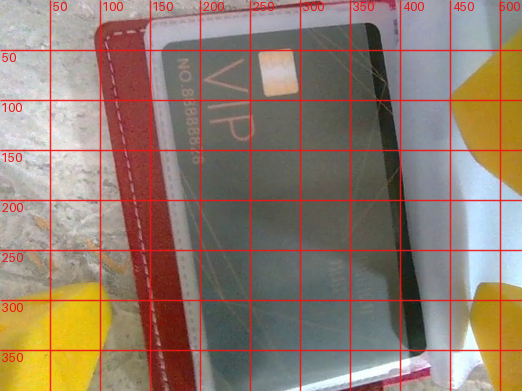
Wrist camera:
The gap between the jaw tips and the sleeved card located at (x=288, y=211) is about 2.4 centimetres.
